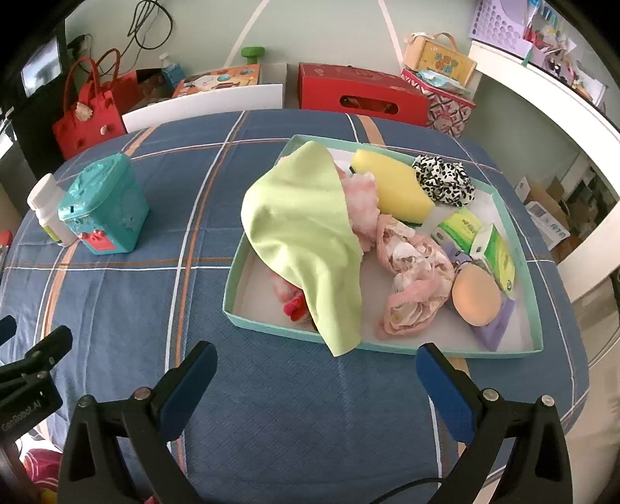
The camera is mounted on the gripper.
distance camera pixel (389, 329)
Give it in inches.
6.5 inches.
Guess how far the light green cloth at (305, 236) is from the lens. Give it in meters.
0.148 meters.
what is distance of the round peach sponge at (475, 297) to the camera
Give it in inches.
6.0 inches.
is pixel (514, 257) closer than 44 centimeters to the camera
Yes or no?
Yes.
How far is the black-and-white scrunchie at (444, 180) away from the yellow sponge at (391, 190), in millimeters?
98 millimeters.
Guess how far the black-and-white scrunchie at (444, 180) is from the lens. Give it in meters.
0.229 meters.
